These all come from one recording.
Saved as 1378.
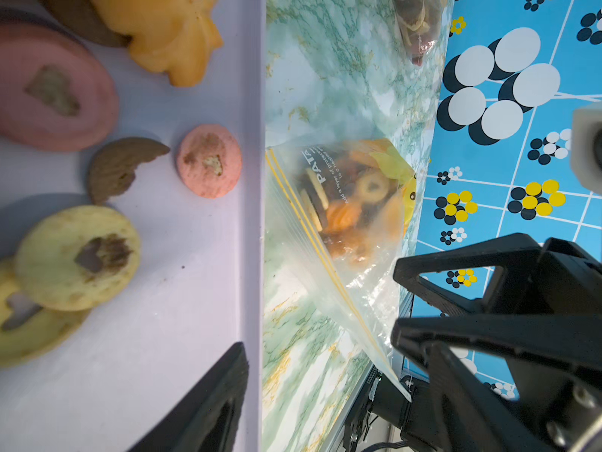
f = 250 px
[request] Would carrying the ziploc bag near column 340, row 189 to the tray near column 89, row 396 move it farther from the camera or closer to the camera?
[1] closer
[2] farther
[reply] 1
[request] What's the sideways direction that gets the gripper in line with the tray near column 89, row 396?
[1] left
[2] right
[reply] 1
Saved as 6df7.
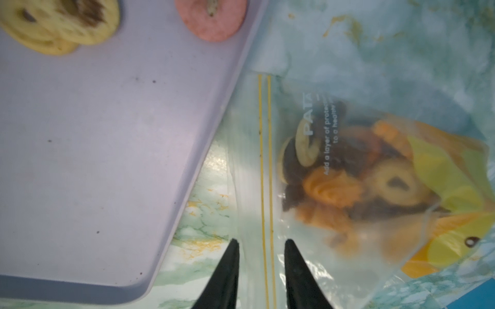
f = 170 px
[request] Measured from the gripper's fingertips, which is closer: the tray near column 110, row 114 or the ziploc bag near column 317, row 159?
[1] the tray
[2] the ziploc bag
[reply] 2
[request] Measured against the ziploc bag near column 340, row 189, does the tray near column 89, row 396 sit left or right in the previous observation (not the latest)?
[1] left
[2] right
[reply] 1
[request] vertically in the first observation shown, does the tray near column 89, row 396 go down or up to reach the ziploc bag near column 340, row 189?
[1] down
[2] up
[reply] 2
